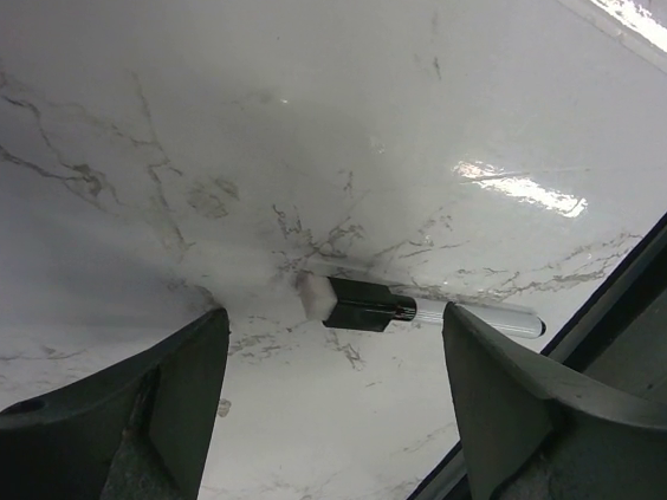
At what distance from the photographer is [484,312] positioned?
0.589 feet

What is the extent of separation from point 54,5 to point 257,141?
0.049 metres

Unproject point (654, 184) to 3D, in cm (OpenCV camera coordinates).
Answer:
(11.9, -2.4, 16.9)

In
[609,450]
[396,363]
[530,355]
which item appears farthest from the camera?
[396,363]

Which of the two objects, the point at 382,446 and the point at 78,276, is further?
the point at 382,446

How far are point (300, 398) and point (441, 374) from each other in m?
0.064

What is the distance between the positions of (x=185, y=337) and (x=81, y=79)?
6.2cm

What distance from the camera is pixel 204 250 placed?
0.134 meters

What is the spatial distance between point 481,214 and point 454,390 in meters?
0.059

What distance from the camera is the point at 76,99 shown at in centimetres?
10.2

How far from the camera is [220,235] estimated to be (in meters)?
0.132

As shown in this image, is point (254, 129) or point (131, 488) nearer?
point (131, 488)

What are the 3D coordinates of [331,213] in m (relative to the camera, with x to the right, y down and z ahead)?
(0.000, -0.011, 0.138)

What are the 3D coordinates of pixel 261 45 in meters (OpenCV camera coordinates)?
(-0.016, -0.046, 0.105)

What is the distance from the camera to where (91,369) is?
0.149 metres

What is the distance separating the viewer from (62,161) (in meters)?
0.109

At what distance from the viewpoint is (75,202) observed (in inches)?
4.55

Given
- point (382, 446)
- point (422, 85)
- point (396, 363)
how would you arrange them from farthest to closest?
point (382, 446)
point (396, 363)
point (422, 85)

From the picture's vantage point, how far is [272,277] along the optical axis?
14.7 centimetres

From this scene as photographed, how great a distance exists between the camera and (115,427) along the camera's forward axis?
75mm

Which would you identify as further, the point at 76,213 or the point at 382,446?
the point at 382,446

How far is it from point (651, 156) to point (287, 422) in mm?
172
